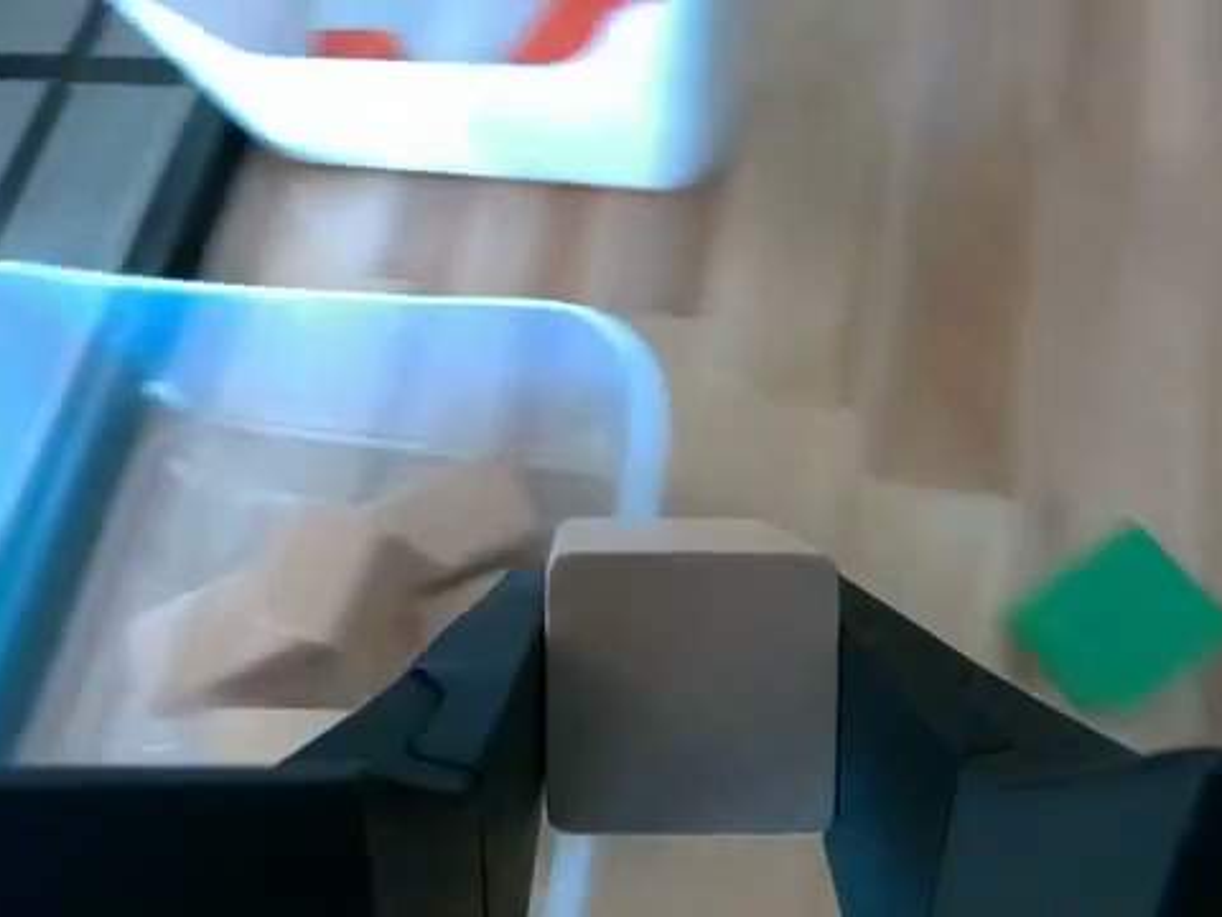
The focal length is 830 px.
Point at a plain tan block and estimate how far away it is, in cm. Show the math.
Pixel: (469, 518)
Opposite edges: (396, 534), (538, 504)
Span in the image = √((538 − 396)² + (534 − 504)²) = 145 px
Physical span ≈ 4.1 cm
Distance = focal length × physical span / span in the image = 830 × 4.1 / 145 = 23.5 cm
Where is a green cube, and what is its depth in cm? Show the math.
Pixel: (1118, 625)
Opposite edges: (1054, 681), (1184, 571)
Span in the image = √((1184 − 1054)² + (681 − 571)²) = 170 px
Physical span ≈ 3.8 cm
Distance = focal length × physical span / span in the image = 830 × 3.8 / 170 = 18.6 cm
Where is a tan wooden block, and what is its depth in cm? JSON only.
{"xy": [688, 599], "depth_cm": 8.6}
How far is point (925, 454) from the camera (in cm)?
22.9
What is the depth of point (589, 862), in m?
0.210
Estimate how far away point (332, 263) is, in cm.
29.2
